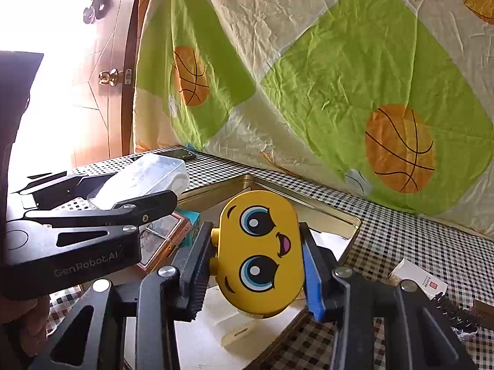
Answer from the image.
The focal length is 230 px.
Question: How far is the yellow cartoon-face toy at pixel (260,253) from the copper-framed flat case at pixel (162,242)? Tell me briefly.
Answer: About 14.1 cm apart.

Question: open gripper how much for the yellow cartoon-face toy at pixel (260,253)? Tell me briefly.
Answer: It's about 3.8 cm across.

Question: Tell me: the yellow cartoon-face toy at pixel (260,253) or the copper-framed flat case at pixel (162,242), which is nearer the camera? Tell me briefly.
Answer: The closer one is the yellow cartoon-face toy.

